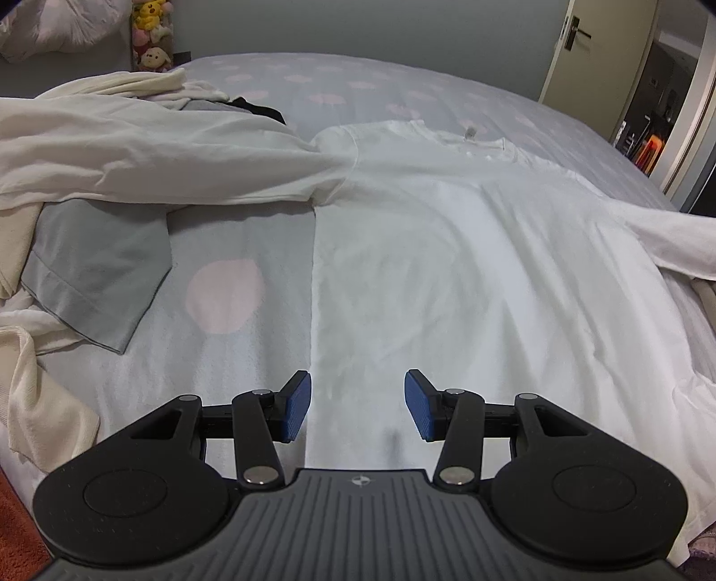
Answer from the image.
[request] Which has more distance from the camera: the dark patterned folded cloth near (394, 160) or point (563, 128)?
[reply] Not in the image
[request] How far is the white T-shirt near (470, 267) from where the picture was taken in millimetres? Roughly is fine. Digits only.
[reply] 291
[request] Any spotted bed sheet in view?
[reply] Yes
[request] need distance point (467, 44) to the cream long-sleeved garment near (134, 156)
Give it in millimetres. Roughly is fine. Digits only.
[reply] 1973
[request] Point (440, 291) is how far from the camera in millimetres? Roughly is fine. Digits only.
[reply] 266
